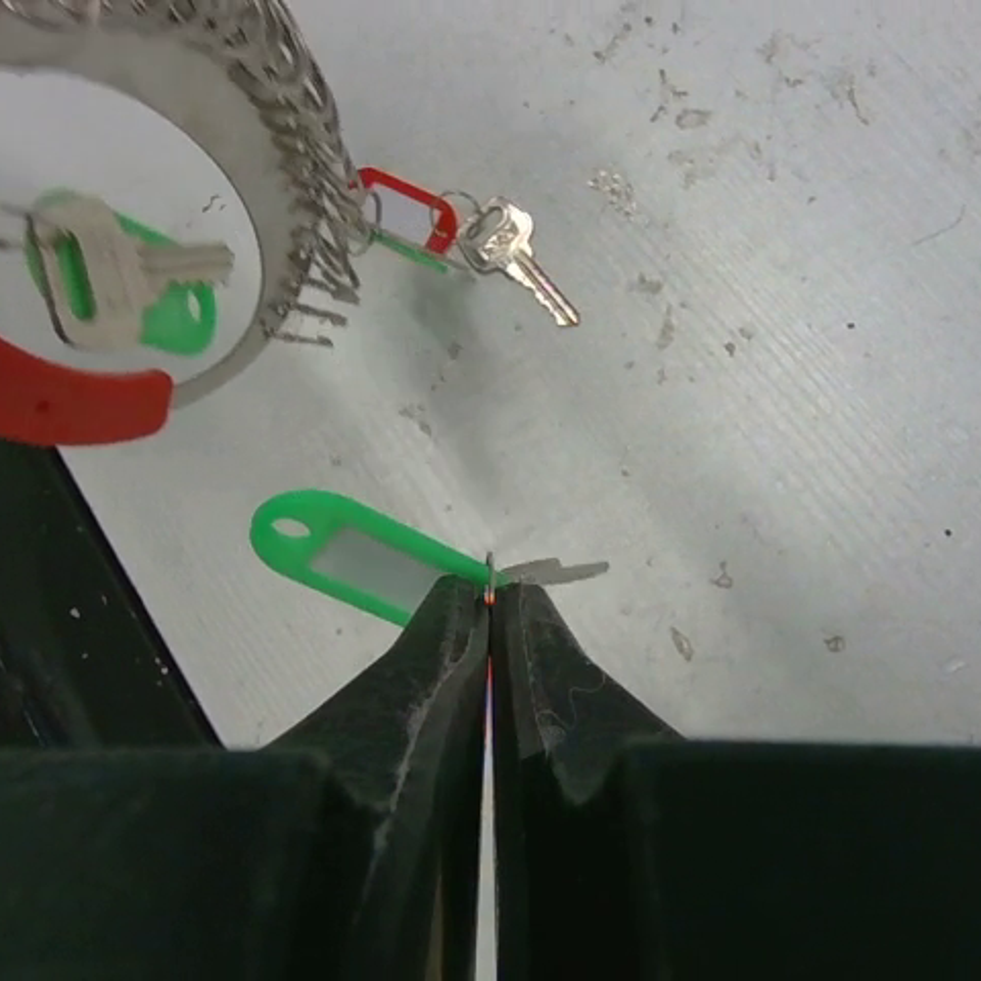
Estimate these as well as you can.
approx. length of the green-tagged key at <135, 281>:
0.032 m
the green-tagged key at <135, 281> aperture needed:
0.022 m
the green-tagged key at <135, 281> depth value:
0.150 m
